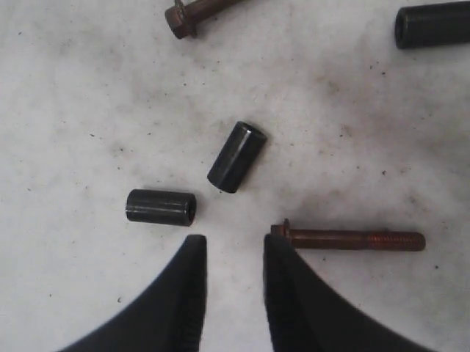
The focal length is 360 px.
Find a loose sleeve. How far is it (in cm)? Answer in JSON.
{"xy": [236, 156], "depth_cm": 17.6}
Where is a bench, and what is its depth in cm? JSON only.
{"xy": [89, 110], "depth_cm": 20.1}
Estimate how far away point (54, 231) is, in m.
0.22
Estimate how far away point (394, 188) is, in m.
0.18
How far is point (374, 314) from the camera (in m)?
0.19
